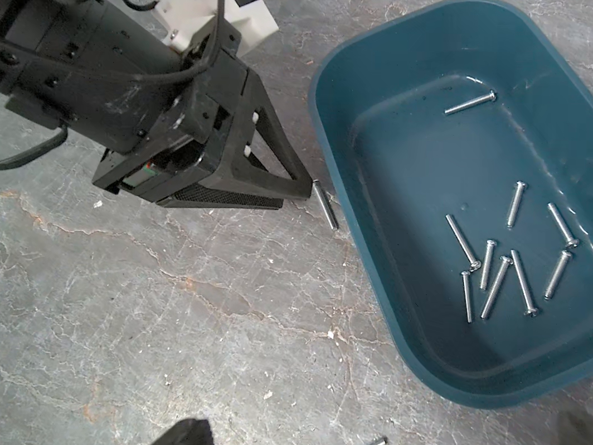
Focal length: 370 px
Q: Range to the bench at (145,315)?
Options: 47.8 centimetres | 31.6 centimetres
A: 31.6 centimetres
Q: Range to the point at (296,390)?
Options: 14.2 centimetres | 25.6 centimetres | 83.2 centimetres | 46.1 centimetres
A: 25.6 centimetres
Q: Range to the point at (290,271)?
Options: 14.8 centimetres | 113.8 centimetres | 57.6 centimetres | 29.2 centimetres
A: 29.2 centimetres
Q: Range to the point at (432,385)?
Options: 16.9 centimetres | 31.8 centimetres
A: 16.9 centimetres
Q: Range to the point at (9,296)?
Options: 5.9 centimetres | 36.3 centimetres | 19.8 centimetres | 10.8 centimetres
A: 36.3 centimetres
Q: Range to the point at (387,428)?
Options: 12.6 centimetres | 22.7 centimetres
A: 22.7 centimetres
